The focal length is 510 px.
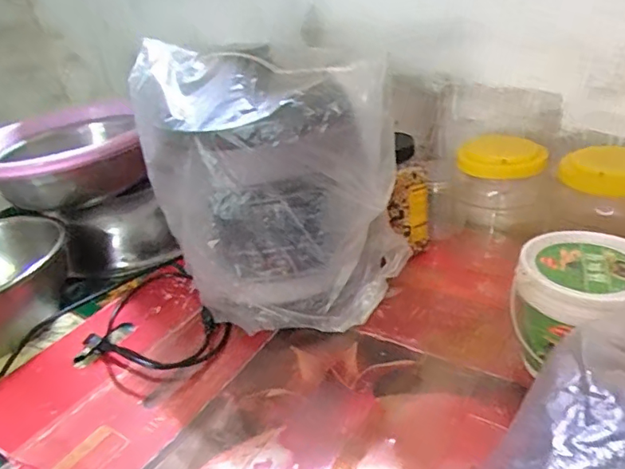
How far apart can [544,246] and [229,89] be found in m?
0.385

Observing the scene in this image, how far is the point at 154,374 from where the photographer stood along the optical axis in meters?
0.627

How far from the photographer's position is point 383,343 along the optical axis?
0.620 meters

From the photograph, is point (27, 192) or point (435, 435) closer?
point (435, 435)

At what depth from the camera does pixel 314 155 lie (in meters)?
0.552

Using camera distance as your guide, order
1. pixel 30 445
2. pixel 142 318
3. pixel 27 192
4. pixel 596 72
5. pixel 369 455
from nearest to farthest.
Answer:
1. pixel 369 455
2. pixel 30 445
3. pixel 596 72
4. pixel 142 318
5. pixel 27 192

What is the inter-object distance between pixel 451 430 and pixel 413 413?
42mm

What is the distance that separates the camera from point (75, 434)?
1.813ft

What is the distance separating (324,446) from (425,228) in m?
0.384

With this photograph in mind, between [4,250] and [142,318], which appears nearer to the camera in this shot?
[142,318]

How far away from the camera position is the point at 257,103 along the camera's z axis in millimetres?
566

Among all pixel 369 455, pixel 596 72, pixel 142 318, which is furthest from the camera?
pixel 142 318

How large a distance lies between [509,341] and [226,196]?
0.363 meters

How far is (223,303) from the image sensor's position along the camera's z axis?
0.634 meters

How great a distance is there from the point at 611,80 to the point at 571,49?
68 millimetres

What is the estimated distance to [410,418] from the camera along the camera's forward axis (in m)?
0.520

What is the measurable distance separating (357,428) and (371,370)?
0.077 m

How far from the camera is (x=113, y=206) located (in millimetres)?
873

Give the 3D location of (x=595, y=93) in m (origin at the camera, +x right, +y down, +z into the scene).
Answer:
(0.359, -0.179, 0.652)

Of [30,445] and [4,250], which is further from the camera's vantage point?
[4,250]

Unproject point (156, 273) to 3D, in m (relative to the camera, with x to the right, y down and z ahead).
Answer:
(-0.247, 0.063, 0.814)

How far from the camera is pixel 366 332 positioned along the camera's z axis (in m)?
0.642

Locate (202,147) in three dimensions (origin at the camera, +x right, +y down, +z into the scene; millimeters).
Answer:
(-121, -97, 569)
